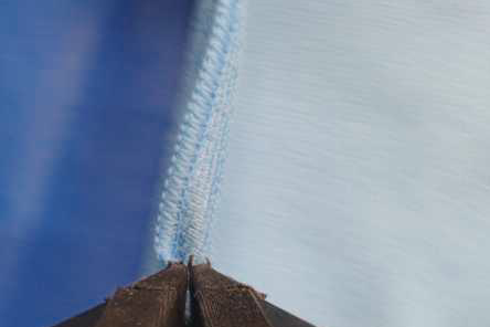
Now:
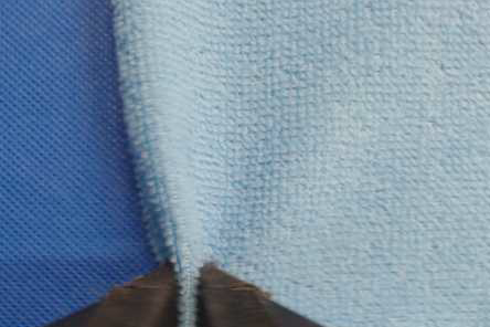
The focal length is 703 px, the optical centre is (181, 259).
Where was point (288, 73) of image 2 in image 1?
out of view
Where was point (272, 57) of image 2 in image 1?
out of view
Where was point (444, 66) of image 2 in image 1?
out of view
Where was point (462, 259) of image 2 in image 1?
out of view
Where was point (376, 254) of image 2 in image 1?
out of view
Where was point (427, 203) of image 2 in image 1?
out of view
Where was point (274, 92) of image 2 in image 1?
out of view
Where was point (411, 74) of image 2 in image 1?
out of view
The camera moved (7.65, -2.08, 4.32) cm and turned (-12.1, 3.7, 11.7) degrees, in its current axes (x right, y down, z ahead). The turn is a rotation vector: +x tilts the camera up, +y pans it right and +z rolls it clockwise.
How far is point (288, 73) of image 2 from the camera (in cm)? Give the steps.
Match in image 1: out of view, so can't triangulate
Depth ≈ 16.4 cm
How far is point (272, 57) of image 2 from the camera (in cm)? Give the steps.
Match in image 1: out of view, so can't triangulate
Depth ≈ 16.4 cm
